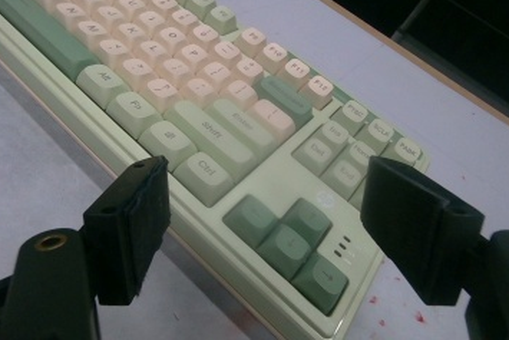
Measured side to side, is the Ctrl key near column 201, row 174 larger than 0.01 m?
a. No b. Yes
b
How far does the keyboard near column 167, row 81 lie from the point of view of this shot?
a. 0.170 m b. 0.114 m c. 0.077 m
a
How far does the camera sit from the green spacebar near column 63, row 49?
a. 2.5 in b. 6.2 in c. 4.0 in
b
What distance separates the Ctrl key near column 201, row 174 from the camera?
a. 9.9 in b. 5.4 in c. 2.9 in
b
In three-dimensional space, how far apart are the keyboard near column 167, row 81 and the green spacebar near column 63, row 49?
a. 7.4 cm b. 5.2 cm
b
